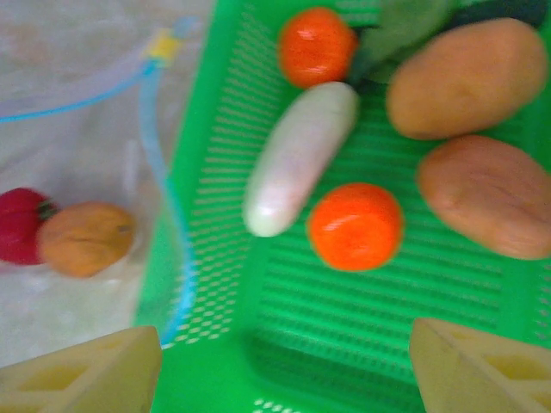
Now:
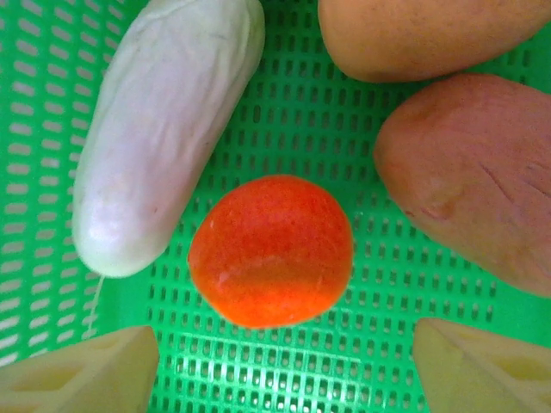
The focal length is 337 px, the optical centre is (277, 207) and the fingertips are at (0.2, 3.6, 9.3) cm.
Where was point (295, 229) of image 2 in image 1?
[370, 205]
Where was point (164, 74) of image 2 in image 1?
[307, 128]
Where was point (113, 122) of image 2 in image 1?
[279, 149]
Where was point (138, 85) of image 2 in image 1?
[294, 132]
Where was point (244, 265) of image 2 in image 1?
[341, 221]
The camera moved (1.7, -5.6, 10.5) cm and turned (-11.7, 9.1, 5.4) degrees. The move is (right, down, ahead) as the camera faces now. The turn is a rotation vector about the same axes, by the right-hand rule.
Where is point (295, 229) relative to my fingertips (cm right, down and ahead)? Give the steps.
In image 1: (370, 205)
Lens distortion: small
Without the rotation = (370, 205) rotated by (11.7, -9.1, -5.4) degrees = (312, 130)
Shift in y = 130 − 229 = -99 px
Pixels from centre = 130 − 207 = -77 px
Depth = (focal length × move down − pixels from centre × move ahead) / shift = (337 × (-5.6) − (-77) × 10.5) / (-99) = (-1887.2 − (-808.5)) / (-99) = -1078.7 / (-99) = 10.9 cm
Right of the camera = (x − centre x) × depth / focal length = (295 − 277) × 10.9 / 337 = 0.6 cm
Down from the camera = (y − centre y) × depth / focal length = (229 − 207) × 10.9 / 337 = 0.7 cm
From the fingertips = (right, down, depth) − fingertips = (0.6, 0.7, 10.9) − (0.2, 3.6, 9.3) = (0.4, -2.9, 1.6) cm
Is that point where the fingertips would close? no
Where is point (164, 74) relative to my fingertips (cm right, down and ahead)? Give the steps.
In image 1: (307, 128)
Lens distortion: small
Without the rotation = (307, 128) rotated by (11.7, -9.1, -5.4) degrees = (242, 50)
Shift in x = 242 − 164 = 78 px
Pixels from centre = 242 − 277 = -35 px
Depth = (focal length × move right − pixels from centre × move ahead) / shift = (337 × 1.7 − (-35) × 10.5) / 78 = (572.9 − (-367.5)) / 78 = 940.4 / 78 = 12.1 cm
Right of the camera = (x − centre x) × depth / focal length = (164 − 277) × 12.1 / 337 = -4.1 cm
Down from the camera = (y − centre y) × depth / focal length = (74 − 207) × 12.1 / 337 = -4.8 cm
From the fingertips = (right, down, depth) − fingertips = (-4.1, -4.8, 12.1) − (0.2, 3.6, 9.3) = (-4.3, -8.4, 2.8) cm
Is that point where the fingertips would close? no
